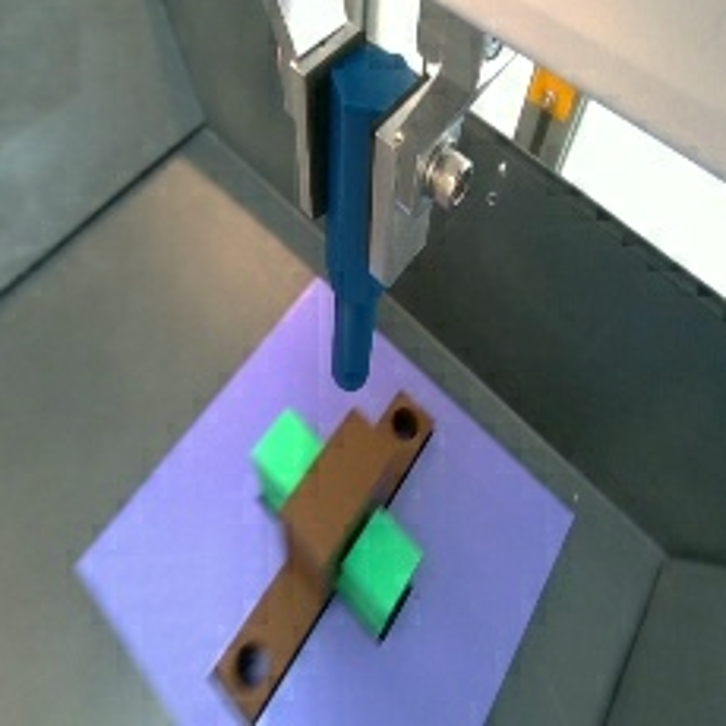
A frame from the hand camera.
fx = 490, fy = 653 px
how far the green block at (377, 576) from the purple slab at (184, 563)
0.129m
What would a ruler say the green block at (377, 576) is, lengthwise?
0.050m
As seen in the photo, which lies farther from the camera: the green block at (377, 576) or the purple slab at (184, 563)?
the purple slab
